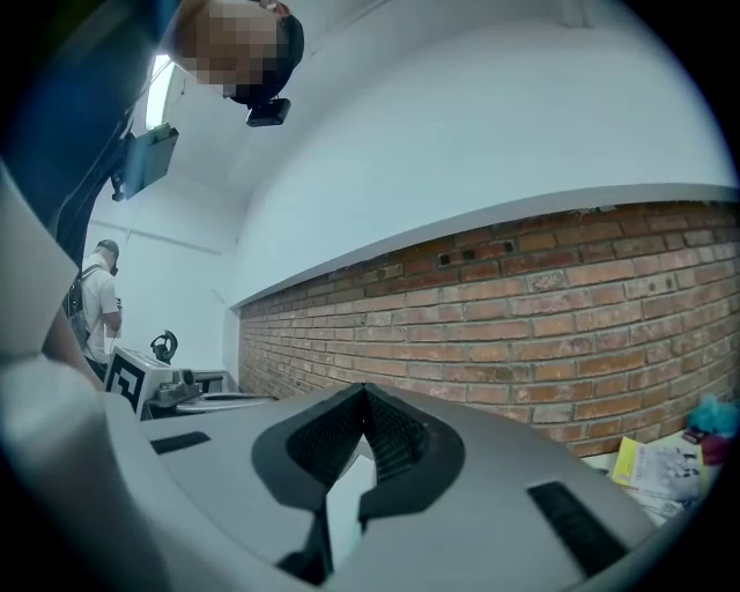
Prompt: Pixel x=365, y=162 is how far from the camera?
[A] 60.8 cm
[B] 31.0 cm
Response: [A] 60.8 cm

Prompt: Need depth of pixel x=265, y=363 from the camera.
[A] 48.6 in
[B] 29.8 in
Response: [A] 48.6 in

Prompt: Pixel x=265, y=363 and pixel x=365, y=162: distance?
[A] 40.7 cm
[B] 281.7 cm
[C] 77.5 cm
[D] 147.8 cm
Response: [D] 147.8 cm

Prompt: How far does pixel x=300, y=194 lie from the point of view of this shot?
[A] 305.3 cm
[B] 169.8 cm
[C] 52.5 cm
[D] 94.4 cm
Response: [D] 94.4 cm

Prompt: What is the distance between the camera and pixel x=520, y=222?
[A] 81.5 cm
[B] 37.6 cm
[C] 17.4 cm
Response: [B] 37.6 cm

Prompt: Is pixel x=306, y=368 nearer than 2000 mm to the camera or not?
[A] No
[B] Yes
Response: [B] Yes

